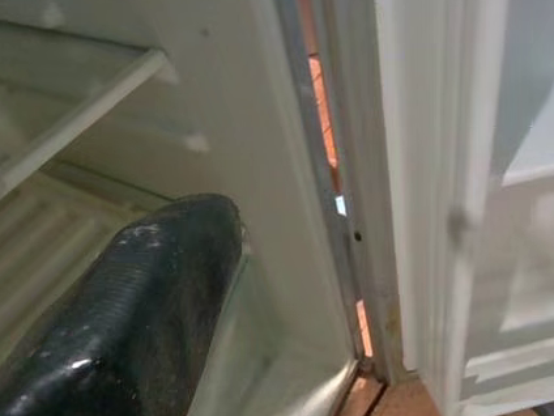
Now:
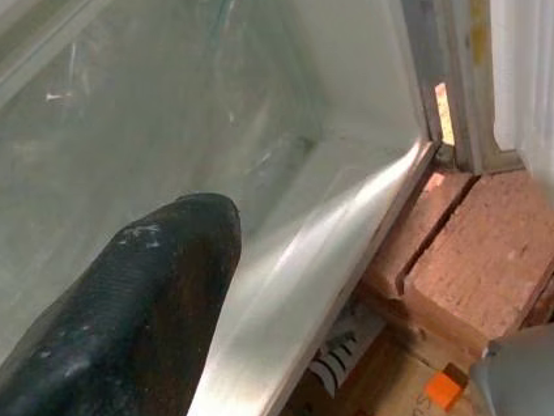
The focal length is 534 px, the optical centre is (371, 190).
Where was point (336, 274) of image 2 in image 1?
out of view
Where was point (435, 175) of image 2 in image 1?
[359, 380]
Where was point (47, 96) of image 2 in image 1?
hidden
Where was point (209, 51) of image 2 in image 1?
[214, 325]
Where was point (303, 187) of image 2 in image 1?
[265, 399]
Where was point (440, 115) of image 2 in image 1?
[364, 345]
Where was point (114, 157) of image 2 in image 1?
hidden
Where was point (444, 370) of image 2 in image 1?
out of view
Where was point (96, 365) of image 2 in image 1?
on the gripper
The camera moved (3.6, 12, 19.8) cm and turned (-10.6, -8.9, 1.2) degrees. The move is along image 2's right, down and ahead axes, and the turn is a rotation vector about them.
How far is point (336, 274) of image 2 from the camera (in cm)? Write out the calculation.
Same point in image 1: out of view, so can't triangulate
Estimated depth ≈ 38.8 cm
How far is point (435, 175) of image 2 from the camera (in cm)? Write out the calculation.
Same point in image 1: (359, 380)
Lens distortion: small
With the camera's turn undone = (359, 380) rotated by (10.6, 8.9, -1.2) degrees = (444, 275)
Shift in y = 275 - 175 = 100 px
Pixels from centre = 275 - 190 = 85 px
Depth = (focal length * move down - pixels from centre * move ahead) / shift = (534 * 12 - 85 * 19.8) / 100 = (6408 - 1683) / 100 = 4725 / 100 = 47.2 cm
